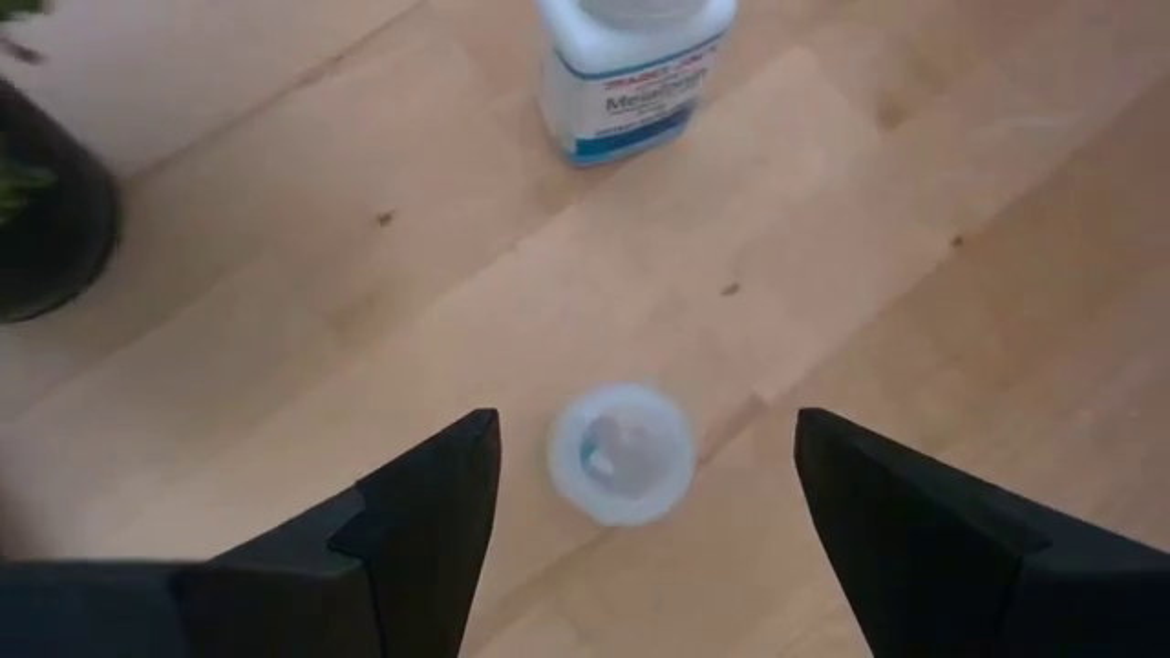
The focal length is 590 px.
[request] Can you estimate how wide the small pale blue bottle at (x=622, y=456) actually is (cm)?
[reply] 4.7 cm.
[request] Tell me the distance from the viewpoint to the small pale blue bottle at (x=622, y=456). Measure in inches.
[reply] 7.4 in.
